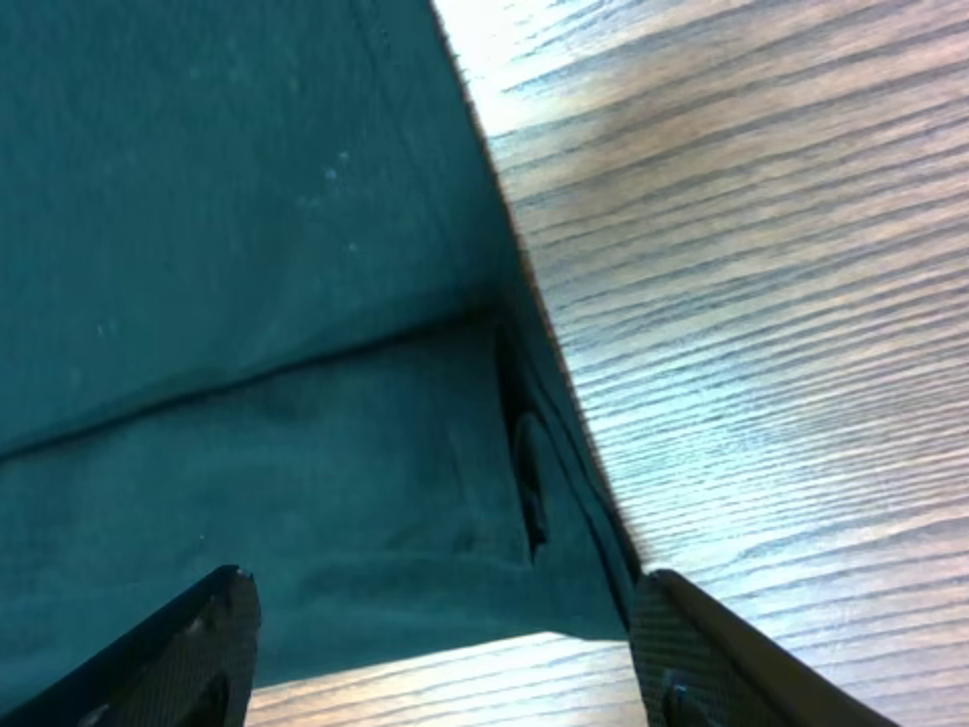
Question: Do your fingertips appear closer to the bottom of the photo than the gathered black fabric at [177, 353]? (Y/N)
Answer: Y.

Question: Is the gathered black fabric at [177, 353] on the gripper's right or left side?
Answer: Left.

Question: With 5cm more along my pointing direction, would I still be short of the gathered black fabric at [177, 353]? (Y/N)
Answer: Y

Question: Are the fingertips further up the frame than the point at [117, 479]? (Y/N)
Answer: N.

